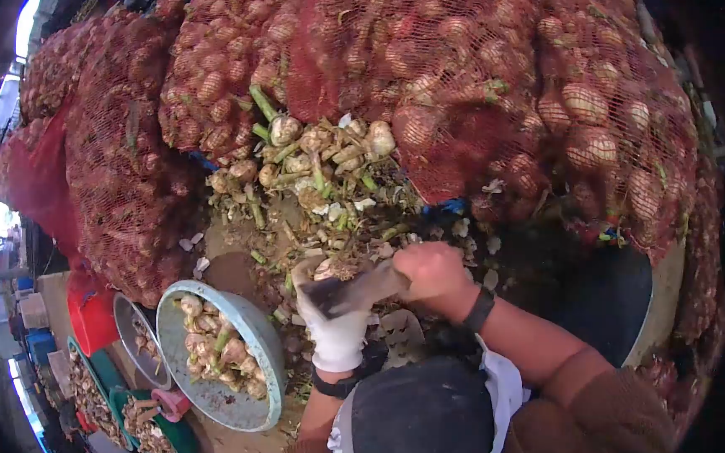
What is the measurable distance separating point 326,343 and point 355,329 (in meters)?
0.037

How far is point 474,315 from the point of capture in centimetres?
27.0

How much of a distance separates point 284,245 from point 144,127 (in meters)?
0.403

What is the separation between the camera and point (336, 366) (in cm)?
25.9

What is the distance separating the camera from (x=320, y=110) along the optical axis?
1.362ft

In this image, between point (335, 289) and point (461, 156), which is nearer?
point (335, 289)

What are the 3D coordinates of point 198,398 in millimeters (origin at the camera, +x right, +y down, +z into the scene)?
(-437, 463, 470)

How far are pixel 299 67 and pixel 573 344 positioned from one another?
22.88 inches

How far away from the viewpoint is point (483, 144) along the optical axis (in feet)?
0.948

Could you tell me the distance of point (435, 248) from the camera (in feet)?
0.966

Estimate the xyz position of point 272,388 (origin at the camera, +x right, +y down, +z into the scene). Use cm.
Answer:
(-15.9, 29.3, 37.8)

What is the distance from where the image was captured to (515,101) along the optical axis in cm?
27.8

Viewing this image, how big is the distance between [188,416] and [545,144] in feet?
4.322

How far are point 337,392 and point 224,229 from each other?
482 millimetres

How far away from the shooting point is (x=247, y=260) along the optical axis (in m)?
0.577

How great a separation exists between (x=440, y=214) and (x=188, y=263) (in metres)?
0.647

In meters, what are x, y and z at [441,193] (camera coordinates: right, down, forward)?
(0.129, -0.054, 0.408)

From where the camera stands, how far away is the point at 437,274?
0.280 meters

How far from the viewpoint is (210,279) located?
1.925ft
